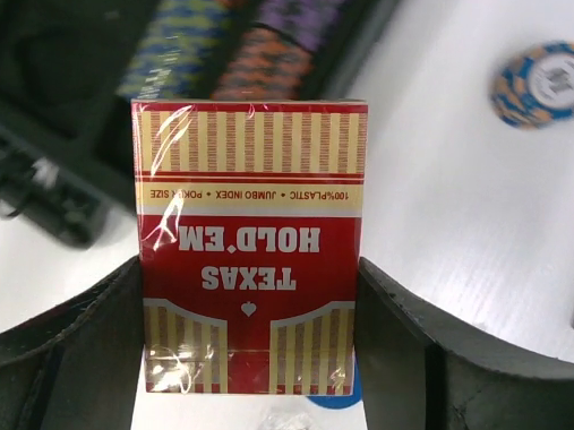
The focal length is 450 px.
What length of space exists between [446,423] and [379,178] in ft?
0.69

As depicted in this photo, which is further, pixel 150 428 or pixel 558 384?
pixel 150 428

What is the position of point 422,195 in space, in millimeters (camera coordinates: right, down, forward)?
(81, -12, 270)

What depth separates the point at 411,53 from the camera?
0.27 meters

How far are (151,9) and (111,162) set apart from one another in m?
0.09

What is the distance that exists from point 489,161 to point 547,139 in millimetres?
33

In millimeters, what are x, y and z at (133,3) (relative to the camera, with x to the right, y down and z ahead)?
(-88, -121, 245)

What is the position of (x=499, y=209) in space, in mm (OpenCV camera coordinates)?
(123, -3, 262)

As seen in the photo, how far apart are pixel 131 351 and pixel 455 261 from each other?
20.7cm

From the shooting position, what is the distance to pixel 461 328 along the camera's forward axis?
3.55 inches

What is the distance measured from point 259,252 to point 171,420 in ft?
0.75

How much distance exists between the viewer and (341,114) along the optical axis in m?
0.12

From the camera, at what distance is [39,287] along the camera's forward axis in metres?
0.32

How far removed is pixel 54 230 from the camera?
292 millimetres

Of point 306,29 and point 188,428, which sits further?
point 188,428

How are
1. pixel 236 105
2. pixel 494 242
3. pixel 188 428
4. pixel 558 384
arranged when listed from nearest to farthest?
pixel 558 384 < pixel 236 105 < pixel 494 242 < pixel 188 428

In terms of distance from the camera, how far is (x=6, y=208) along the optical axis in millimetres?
300

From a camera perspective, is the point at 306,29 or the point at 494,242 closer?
the point at 306,29

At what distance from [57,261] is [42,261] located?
0.042ft

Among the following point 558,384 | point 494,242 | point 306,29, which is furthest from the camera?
point 494,242

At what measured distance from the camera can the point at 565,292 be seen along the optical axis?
256mm

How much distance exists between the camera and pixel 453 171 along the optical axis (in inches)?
10.50

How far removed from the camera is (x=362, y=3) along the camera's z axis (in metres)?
0.22
